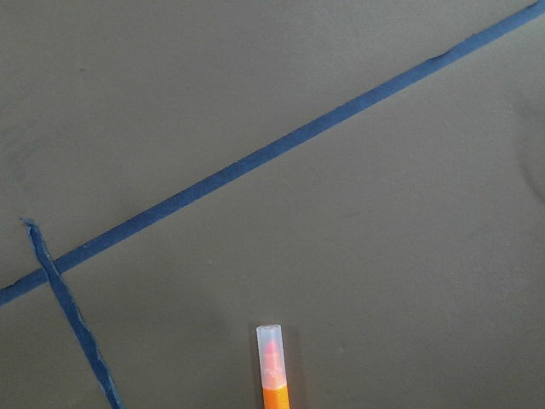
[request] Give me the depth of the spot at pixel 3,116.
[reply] Roughly 26.6 centimeters
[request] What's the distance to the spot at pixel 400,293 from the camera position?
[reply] Roughly 26.3 centimeters
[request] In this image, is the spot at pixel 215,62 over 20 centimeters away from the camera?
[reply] Yes
